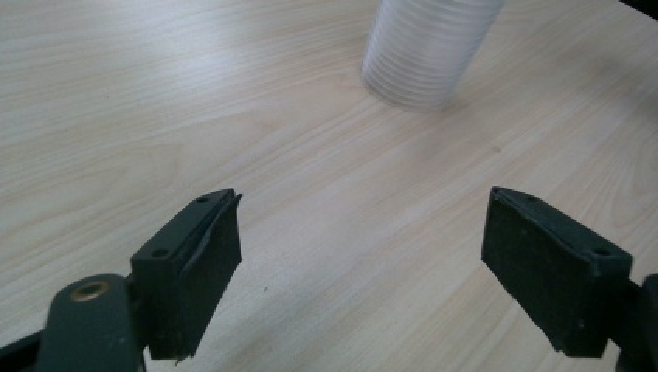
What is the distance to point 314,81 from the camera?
23.3 centimetres

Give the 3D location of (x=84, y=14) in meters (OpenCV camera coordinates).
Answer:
(-0.169, -0.119, 0.231)

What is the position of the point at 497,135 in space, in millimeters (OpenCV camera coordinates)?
(118, -36, 235)

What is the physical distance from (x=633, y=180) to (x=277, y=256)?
25.1 cm

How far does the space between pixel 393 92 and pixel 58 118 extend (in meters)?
0.20

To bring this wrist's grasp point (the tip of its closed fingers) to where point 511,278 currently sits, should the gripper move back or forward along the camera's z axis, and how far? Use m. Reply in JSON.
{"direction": "back", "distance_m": 0.028}

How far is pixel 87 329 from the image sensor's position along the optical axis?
5.5cm

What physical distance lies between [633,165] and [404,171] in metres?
0.18

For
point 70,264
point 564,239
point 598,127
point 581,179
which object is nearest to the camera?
point 564,239

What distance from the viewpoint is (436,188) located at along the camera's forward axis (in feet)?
0.65

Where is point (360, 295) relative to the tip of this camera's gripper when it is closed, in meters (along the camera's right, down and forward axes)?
(0.005, 0.042, 0.040)

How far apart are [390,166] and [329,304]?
0.295ft

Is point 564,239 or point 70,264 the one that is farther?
point 70,264

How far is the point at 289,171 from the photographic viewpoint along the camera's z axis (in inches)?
7.31

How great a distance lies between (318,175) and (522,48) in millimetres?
258

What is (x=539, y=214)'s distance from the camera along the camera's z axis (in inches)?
3.10

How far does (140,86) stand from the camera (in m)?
0.20

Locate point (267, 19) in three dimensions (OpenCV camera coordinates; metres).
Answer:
(-0.049, -0.133, 0.267)

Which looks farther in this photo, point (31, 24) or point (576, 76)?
point (576, 76)

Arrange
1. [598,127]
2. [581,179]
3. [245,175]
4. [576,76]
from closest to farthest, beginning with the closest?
[245,175], [581,179], [598,127], [576,76]

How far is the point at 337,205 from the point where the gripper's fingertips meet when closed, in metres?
0.07

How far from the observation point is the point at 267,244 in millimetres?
160

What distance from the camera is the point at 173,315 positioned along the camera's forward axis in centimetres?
6.6

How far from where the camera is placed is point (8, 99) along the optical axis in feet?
0.59

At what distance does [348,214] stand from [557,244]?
0.11 m

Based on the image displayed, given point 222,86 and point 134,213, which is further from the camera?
point 222,86

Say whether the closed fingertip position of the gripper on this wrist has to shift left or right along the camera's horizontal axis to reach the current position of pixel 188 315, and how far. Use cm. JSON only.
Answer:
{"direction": "left", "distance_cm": 3.8}
